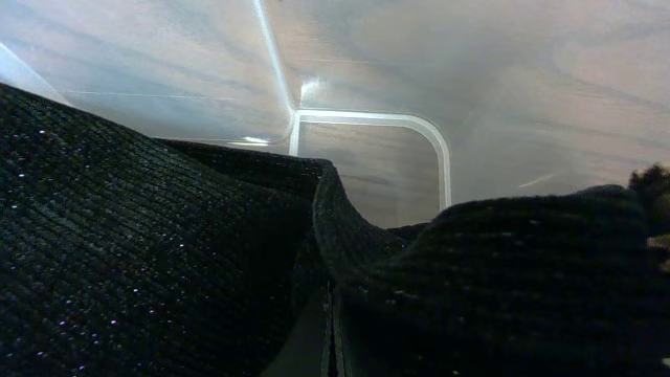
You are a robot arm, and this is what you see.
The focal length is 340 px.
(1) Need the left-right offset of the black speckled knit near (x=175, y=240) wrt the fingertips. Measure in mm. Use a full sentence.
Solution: Measured left/right from the fingertips, the black speckled knit near (x=175, y=240) sits 62 mm left.
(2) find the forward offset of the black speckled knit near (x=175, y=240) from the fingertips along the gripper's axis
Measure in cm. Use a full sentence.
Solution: The axial distance from the jaws to the black speckled knit near (x=175, y=240) is 4.0 cm.
